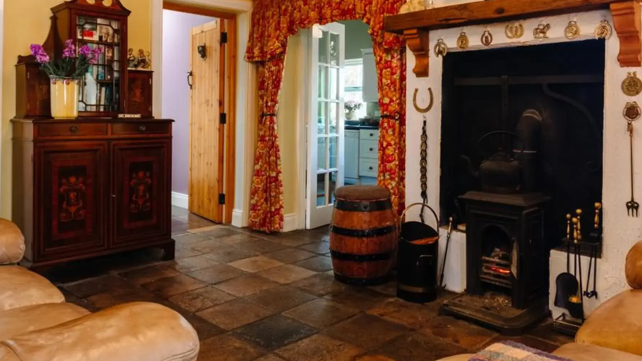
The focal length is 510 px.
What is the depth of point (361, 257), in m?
3.23
